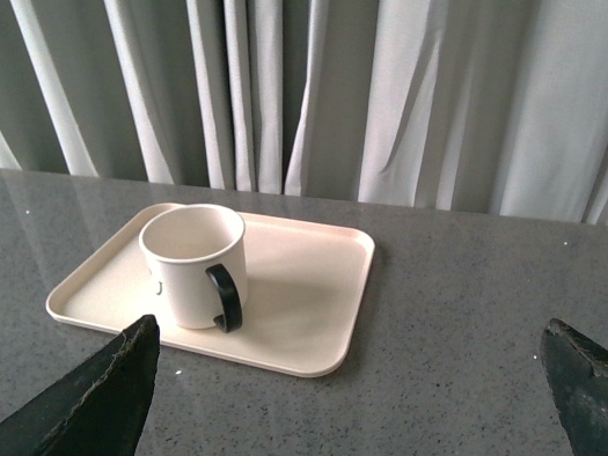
Prompt: Give me the range from the camera to point (80, 38).
Response: 24.7 inches

Prompt: What's the z-distance of the plate located at (302, 293) from the camera?
Response: 18.8 inches

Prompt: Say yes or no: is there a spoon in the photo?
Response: No

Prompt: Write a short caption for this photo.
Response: Cream mug on a tray

Prompt: Report the point-to-point distance between point (495, 76) and the plate located at (302, 293).
Response: 13.2 inches

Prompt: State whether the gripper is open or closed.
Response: Open

Prompt: Give me the range from the camera to point (402, 351).
Response: 16.2 inches

